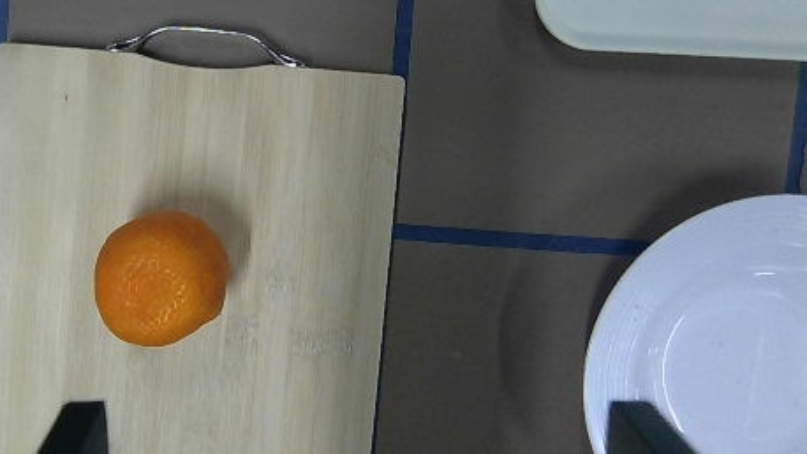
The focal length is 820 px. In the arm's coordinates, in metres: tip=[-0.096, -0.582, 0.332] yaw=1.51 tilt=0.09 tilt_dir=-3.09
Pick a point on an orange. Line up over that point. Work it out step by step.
Orange: at (162, 278)
Going straight down, the gripper lands at: (318, 215)
Offset right in the image ≈ -0.083 m
Offset up in the image ≈ -0.022 m
Image right, in the arm's axes = (cos(yaw), sin(yaw)) = (cos(1.51), sin(1.51)) = (0.061, 0.998)
Image up, in the arm's axes = (-sin(yaw), cos(yaw)) = (-0.998, 0.061)
Move = offset right × image right + offset up × image up = -0.083 × (0.061, 0.998) + (-0.022) × (-0.998, 0.061) = (0.017, -0.084) m
Goal = tip + move = (-0.096, -0.582) + (0.017, -0.084) = (-0.079, -0.666) m
Distance to move = √(0.017² + (-0.084)²) = 0.086 m
Lined up already (within 0.02 m)? 0.086 ≥ 0.02, so no
